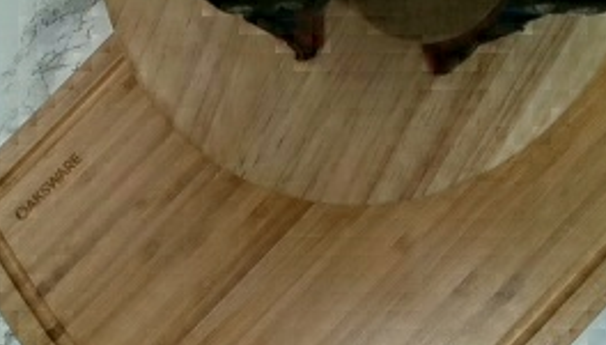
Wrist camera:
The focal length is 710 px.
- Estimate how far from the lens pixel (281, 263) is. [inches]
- The depth is 14.8 in.
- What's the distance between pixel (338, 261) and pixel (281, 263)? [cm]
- That's roughly 3.0 cm.
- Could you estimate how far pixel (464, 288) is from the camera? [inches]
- That's 14.5 in.
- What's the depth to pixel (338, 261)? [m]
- 0.374 m or so.
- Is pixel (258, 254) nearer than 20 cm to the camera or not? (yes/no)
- no
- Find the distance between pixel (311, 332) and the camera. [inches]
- That's 14.5 in.
